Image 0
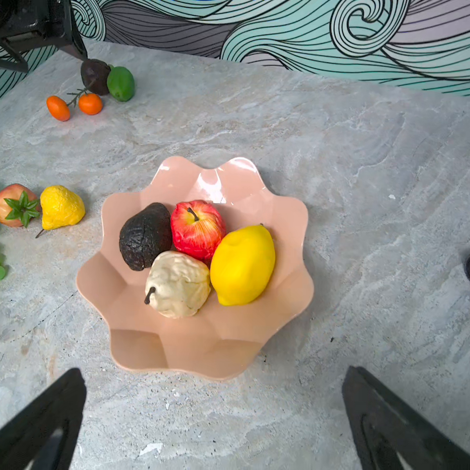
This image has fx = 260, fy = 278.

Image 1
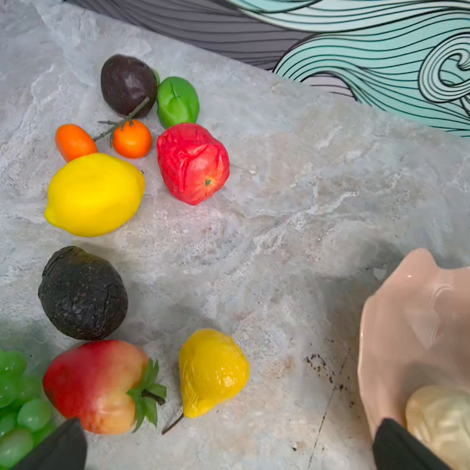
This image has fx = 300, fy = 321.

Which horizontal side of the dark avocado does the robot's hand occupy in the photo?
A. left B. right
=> B
